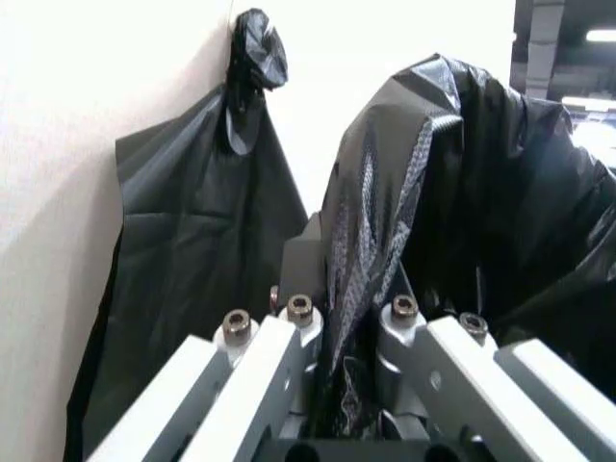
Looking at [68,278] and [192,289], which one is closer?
[68,278]

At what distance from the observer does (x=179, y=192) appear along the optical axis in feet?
0.976

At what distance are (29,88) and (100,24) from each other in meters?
0.063

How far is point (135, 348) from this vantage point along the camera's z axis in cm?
27.7

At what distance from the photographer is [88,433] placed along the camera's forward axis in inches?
9.44

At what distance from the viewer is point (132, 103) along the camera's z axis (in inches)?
10.84

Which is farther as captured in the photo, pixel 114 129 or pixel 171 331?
pixel 171 331

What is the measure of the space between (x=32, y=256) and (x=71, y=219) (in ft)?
0.107

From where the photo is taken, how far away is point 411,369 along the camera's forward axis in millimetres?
90

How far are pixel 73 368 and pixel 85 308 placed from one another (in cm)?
4.3

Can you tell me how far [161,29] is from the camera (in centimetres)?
28.3

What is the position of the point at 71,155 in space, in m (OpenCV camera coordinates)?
(-0.186, -0.048, 0.246)

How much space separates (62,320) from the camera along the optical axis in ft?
0.878

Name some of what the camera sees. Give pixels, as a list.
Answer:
- film [371, 232]

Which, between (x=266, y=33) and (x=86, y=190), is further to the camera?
(x=266, y=33)

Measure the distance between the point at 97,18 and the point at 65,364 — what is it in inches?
8.74

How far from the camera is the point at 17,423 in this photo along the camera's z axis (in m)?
0.254

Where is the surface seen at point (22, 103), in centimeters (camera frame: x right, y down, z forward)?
(-19.7, -6.9, 21.6)
